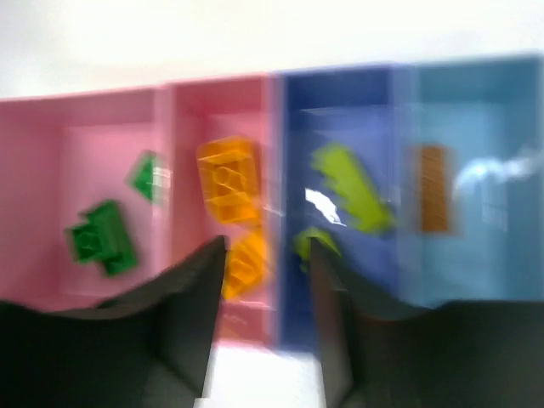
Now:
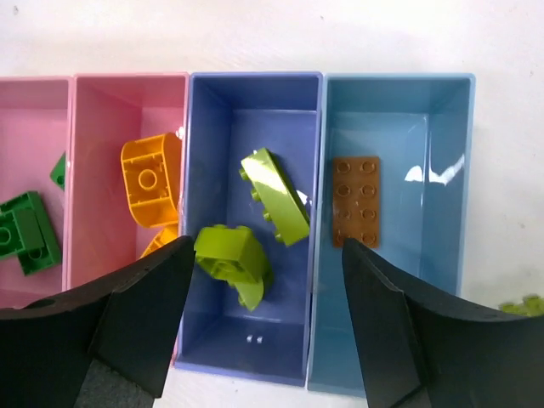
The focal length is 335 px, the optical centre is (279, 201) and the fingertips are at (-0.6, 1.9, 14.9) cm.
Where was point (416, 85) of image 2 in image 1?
[484, 70]
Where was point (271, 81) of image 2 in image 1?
[347, 75]
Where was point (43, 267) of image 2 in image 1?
[120, 270]
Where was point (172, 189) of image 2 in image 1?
[249, 187]
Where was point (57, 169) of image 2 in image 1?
[129, 177]
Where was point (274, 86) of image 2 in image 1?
[351, 80]
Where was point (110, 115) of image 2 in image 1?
[186, 120]
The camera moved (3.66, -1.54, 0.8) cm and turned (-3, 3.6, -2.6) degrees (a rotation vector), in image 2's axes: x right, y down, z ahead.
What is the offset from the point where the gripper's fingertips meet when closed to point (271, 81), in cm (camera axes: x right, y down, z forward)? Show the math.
Same point in image 1: (347, 75)
Lens distortion: small
With the camera's turn undone = (347, 75) rotated by (3, -3.6, 2.6) degrees = (333, 59)
Disparity in x = 333 - 271 = 62 px
Pixels from centre = 333 - 279 = 54 px
Depth = (focal length × move right - pixels from centre × move ahead) / disparity = (335 × 3.66 - 54 × 0.8) / 62 = (1226.1 - 43.2) / 62 = 1182.9 / 62 = 19.1 cm
Right of the camera = (x - centre x) × depth / focal length = (271 - 279) × 19.1 / 335 = -0.5 cm
Down from the camera = (y - centre y) × depth / focal length = (81 - 201) × 19.1 / 335 = -6.8 cm
Offset = (right, down, depth) - fingertips = (-0.5, -6.8, 19.1) - (-0.6, 1.9, 14.9) = (0.1, -8.7, 4.2) cm
Between the fingers? no
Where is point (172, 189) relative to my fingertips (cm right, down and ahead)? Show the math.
Same point in image 1: (249, 187)
Lens distortion: small
With the camera's turn undone = (249, 187) rotated by (3, -3.6, 2.6) degrees = (229, 167)
Disparity in x = 229 - 172 = 57 px
Pixels from centre = 229 - 279 = -50 px
Depth = (focal length × move right - pixels from centre × move ahead) / disparity = (335 × 3.66 - (-50) × 0.8) / 57 = (1226.1 - (-40)) / 57 = 1266.1 / 57 = 22.2 cm
Right of the camera = (x - centre x) × depth / focal length = (172 - 279) × 22.2 / 335 = -7.1 cm
Down from the camera = (y - centre y) × depth / focal length = (189 - 201) × 22.2 / 335 = -0.8 cm
Offset = (right, down, depth) - fingertips = (-7.1, -0.8, 22.2) - (-0.6, 1.9, 14.9) = (-6.5, -2.7, 7.3) cm
Between the fingers? no
